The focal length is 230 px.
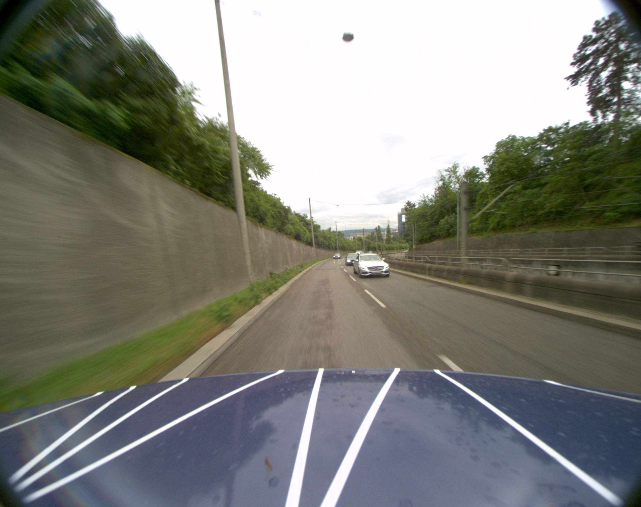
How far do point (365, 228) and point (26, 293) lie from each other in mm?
39864

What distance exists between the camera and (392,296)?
8127 mm

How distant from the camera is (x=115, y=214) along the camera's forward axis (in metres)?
3.80

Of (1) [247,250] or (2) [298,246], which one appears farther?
(2) [298,246]

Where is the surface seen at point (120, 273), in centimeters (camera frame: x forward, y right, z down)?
(370, -331, 28)

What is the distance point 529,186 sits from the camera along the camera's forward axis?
3174 cm

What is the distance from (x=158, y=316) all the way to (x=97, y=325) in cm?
116

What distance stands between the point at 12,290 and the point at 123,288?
131cm

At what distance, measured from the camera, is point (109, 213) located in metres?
3.69

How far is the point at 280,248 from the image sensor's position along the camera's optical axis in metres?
16.8

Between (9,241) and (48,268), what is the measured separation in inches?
17.3

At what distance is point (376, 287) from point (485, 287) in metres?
4.13

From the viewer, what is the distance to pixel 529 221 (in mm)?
27536

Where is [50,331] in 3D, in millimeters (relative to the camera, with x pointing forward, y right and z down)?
(2670, -3216, 888)

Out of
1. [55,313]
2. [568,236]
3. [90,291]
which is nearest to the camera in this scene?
[55,313]

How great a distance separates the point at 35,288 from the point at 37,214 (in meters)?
0.90

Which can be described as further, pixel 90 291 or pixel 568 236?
pixel 568 236

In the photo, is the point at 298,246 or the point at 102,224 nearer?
the point at 102,224

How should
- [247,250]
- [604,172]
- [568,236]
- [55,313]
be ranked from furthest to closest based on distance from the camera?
[604,172] → [568,236] → [247,250] → [55,313]

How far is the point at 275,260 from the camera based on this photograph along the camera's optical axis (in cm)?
1457

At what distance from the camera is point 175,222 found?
5.32 meters

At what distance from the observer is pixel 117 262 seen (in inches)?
145

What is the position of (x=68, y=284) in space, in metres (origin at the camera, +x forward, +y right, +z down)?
(2.94, -3.31, 0.37)
